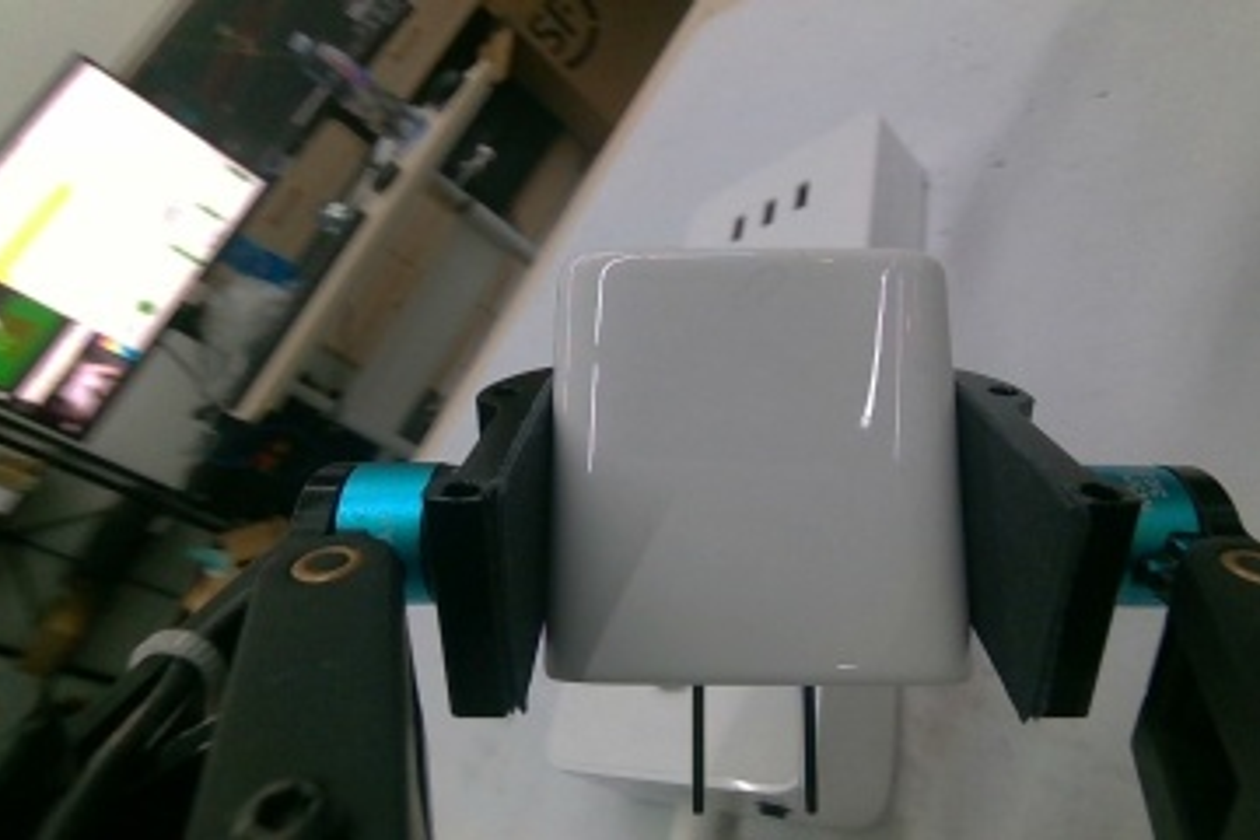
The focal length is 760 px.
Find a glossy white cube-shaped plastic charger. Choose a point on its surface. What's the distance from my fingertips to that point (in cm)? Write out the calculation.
Where the fingertips would meet: at (744, 470), depth ~ 11.4 cm
Glossy white cube-shaped plastic charger: at (757, 530), depth ~ 7.5 cm
Forward = object depth - fingertip depth = 7.5 - 11.4 = -3.9 cm
Right of the fingertips ~ -0.2 cm
Down from the fingertips ~ 0.3 cm
Straight-line distance = sqrt(forward**2 + right**2 + down**2) = sqrt((-3.9)**2 + (-0.2)**2 + 0.3**2) = 3.9 cm
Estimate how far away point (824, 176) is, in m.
0.254
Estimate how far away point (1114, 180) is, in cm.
20.7
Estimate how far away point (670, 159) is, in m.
0.436
